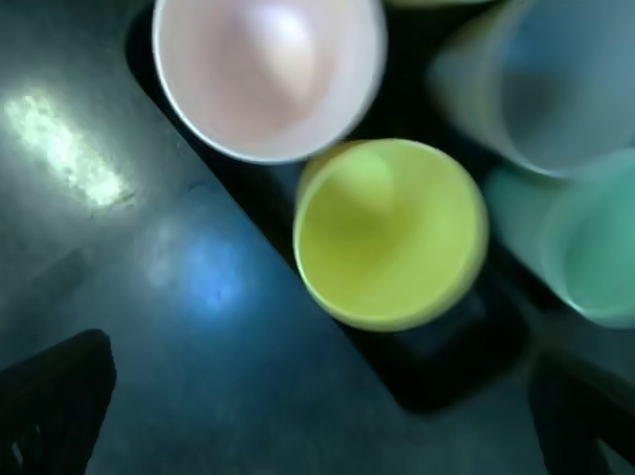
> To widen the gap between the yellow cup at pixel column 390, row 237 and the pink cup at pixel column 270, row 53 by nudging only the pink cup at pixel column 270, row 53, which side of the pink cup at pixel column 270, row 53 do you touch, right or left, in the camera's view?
right
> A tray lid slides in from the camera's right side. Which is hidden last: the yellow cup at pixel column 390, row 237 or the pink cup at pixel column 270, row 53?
the pink cup
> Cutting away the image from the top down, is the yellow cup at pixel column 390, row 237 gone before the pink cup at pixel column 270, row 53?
no
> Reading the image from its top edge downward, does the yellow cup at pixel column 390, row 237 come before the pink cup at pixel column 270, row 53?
no
